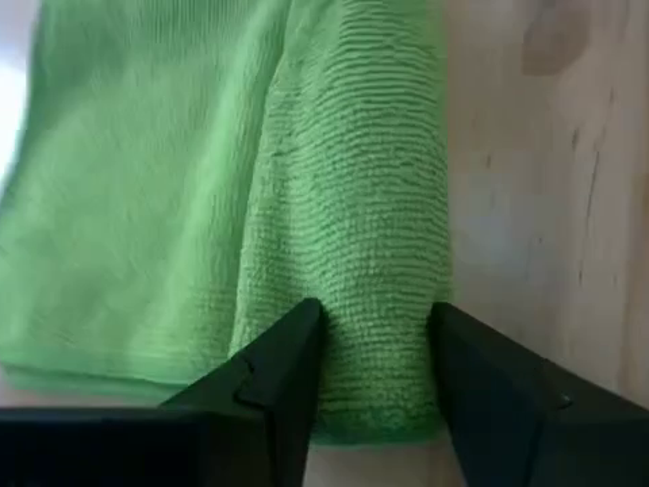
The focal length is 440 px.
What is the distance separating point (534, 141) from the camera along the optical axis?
0.372 ft

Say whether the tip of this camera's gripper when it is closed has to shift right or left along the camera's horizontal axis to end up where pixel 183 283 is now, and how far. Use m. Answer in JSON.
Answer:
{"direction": "left", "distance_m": 0.054}

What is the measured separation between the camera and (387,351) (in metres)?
0.094

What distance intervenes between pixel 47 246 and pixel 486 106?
14.2cm

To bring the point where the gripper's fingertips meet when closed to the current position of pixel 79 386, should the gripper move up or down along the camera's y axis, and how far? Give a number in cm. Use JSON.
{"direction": "down", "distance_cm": 2.2}

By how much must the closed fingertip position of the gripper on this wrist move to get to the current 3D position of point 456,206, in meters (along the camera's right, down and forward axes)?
(0.020, -0.030, 0.006)

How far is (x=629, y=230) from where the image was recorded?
0.101 metres

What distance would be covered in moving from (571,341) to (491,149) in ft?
0.173

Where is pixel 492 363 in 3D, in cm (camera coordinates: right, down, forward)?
(2.8, 2.0, 7.2)

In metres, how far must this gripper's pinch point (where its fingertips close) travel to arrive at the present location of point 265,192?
0.045

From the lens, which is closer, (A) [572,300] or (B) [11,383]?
(A) [572,300]

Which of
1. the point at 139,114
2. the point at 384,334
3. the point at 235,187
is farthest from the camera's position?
the point at 139,114

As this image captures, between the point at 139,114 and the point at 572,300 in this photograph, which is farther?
the point at 139,114

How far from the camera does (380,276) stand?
9.7 cm

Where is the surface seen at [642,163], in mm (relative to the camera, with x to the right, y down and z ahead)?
(79, -20, 105)

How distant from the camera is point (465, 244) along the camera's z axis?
0.111m

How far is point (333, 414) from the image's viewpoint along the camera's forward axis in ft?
0.312

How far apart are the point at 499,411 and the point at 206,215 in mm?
91

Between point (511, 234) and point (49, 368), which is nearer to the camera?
point (511, 234)

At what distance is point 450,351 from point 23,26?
0.211 metres

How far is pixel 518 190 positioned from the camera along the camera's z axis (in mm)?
111

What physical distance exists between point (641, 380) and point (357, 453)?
0.218 feet

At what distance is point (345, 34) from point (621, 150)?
0.075 meters

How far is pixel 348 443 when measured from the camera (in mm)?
97

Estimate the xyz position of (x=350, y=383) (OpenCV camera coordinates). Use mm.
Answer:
(6, 30, 94)

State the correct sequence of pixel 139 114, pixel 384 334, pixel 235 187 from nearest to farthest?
1. pixel 384 334
2. pixel 235 187
3. pixel 139 114

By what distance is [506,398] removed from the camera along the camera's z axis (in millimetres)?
67
